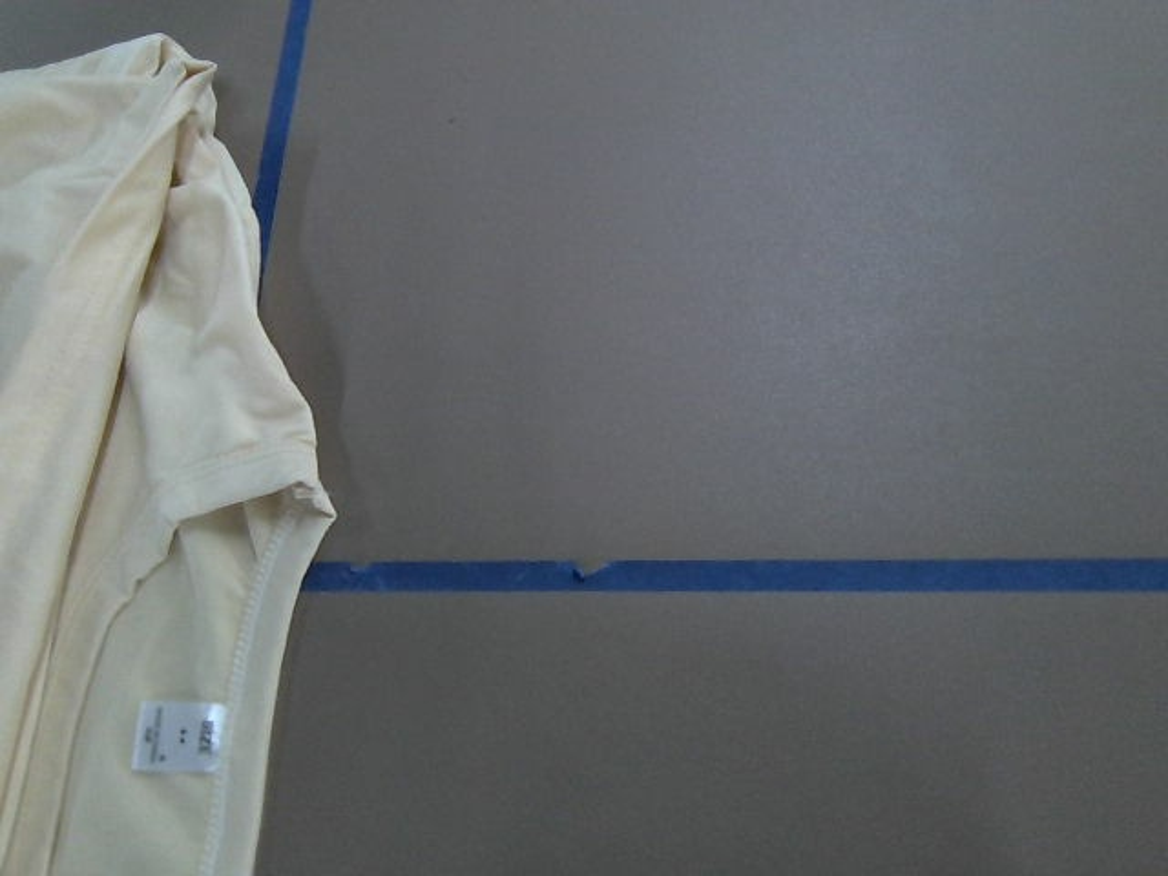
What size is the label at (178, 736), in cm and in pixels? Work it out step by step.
Physical span ~ 2.8 cm
Edge pixels: (135, 736), (221, 736)
Span in pixels = 221 - 135 = 86 px
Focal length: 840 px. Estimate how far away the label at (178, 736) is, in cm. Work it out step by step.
Distance = focal length * physical span / span in pixels = 840 * 2.8 / 86 = 27.3 cm
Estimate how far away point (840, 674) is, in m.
0.251
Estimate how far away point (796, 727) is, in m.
0.247
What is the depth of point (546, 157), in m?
0.331
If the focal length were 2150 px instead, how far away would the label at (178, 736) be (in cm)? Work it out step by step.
Distance = focal length * physical span / span in pixels = 2150 * 2.8 / 86 = 70.0 cm
